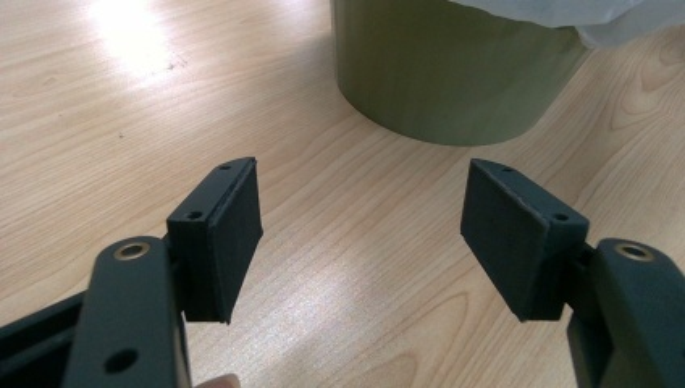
Who is nearer to the camera, the olive-green round bin located at <446, 68> or point <616, 105>?
Answer:
The olive-green round bin located at <446, 68>.
If I drew a straight line from the olive-green round bin located at <446, 68> to point <616, 105>, how long would it be?
Answer:
Approx. 17.0 cm.
Tell me how far into the scene point <218, 253> sits, measured from the camera.
Answer:
Approx. 7.8 cm.
Point <595, 261> and point <317, 25>: which one is nearer to the camera?
Answer:
Point <595, 261>.
